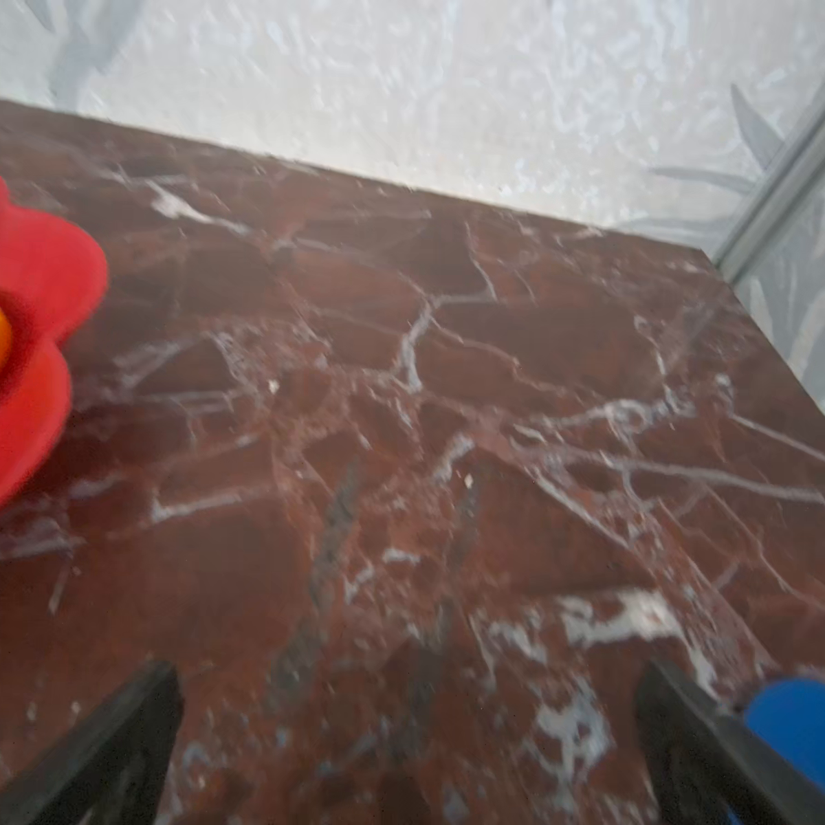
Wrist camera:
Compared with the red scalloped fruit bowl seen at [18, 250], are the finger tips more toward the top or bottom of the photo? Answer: The finger tips are closer to the bottom edge than the red scalloped fruit bowl seen at [18, 250].
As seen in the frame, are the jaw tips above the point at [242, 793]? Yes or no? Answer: Yes.
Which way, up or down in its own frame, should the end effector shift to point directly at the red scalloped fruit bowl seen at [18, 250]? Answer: Move the gripper up.
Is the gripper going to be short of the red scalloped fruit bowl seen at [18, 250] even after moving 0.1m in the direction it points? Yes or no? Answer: yes
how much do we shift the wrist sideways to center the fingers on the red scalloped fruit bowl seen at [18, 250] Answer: 0.157m left, roughly.
